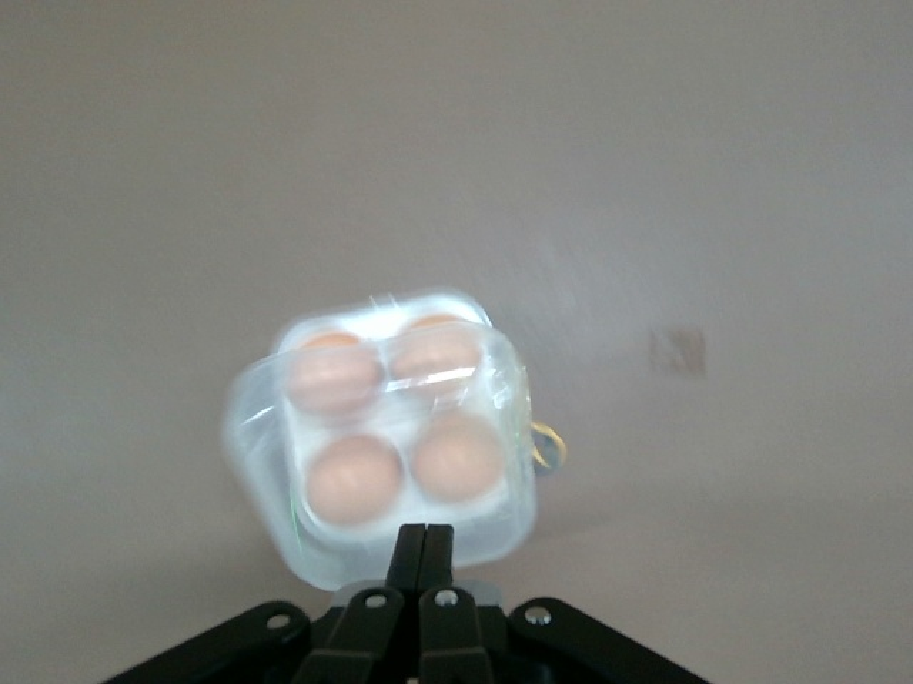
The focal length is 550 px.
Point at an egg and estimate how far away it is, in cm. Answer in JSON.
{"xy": [353, 485], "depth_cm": 22.8}
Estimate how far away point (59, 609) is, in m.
0.261
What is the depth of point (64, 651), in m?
0.259
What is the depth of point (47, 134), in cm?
28.8
